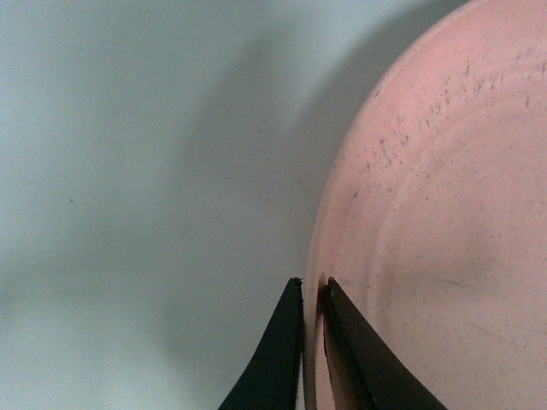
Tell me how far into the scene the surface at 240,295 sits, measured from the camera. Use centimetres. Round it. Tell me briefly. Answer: The estimated depth of the surface at 240,295 from the camera is 11 centimetres.
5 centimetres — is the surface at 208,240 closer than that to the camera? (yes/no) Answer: No.
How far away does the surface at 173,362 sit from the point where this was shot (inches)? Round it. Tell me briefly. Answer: The estimated depth of the surface at 173,362 from the camera is 4 inches.
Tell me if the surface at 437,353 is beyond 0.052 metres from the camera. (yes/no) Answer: Yes.
